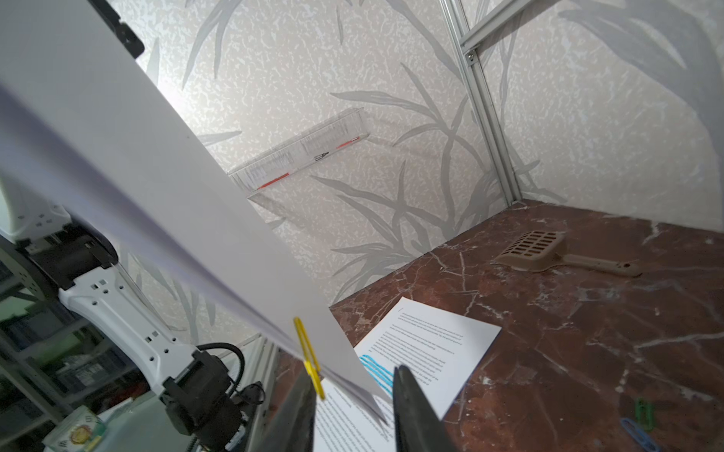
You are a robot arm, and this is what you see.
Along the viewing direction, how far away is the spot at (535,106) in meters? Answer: 0.561
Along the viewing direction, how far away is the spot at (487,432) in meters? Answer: 0.279
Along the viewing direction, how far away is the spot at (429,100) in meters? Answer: 0.679
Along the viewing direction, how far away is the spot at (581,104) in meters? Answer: 0.474
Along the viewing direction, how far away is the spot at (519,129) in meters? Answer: 0.627
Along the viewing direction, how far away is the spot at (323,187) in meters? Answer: 0.695
